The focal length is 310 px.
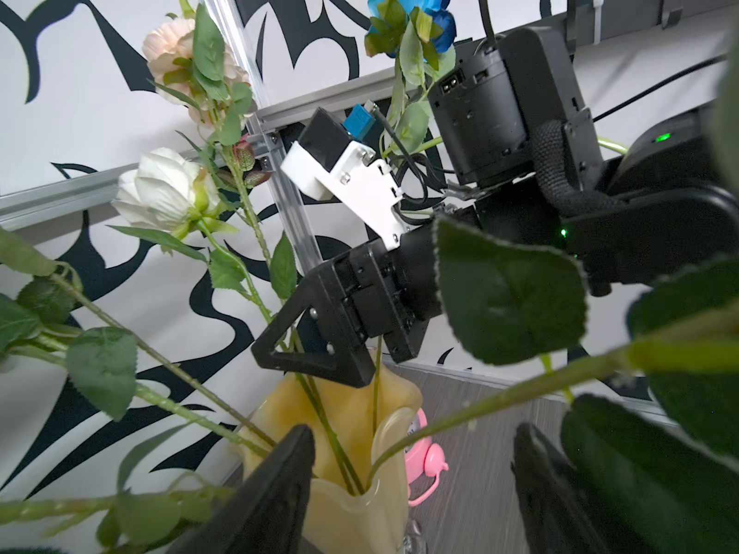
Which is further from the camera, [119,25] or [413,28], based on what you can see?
[119,25]

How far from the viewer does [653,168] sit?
0.109 m

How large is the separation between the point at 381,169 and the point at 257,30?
430 mm

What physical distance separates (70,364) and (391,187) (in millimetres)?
211

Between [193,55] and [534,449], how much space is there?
1.239 ft

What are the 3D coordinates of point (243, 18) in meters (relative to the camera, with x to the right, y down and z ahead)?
(-0.185, -0.363, 0.478)

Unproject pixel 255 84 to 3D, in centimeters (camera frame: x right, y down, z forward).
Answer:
(-17.6, -28.5, 50.6)

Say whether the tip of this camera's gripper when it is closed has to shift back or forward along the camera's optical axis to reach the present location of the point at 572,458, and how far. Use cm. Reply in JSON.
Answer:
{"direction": "back", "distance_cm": 2.8}

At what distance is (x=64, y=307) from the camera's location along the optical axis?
0.236 m

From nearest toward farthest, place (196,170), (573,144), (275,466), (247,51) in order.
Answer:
(275,466) → (573,144) → (196,170) → (247,51)

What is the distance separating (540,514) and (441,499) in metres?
0.372

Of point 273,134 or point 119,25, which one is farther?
point 273,134

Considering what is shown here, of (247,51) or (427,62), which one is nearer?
(427,62)

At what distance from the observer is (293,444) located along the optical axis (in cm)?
8.5

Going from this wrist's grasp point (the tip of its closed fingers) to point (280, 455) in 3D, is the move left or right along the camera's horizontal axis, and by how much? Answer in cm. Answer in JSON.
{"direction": "left", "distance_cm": 3.4}

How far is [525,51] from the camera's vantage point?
12.7 centimetres

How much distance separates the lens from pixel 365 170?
19.3 centimetres

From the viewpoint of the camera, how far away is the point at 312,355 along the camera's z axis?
194 mm

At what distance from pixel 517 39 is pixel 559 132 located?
0.141 ft

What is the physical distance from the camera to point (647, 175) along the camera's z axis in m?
0.112

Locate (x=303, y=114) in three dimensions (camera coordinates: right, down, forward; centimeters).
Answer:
(-9.4, -22.7, 46.8)

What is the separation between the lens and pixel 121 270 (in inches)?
16.80

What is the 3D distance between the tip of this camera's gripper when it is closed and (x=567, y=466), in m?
0.044

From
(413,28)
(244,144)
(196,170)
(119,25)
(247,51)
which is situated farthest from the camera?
(247,51)

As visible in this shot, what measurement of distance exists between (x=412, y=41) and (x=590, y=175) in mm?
147

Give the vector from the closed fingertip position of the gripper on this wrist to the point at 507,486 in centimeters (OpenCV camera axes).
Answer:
(16.1, 19.7, 27.8)

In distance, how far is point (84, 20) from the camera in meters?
0.377
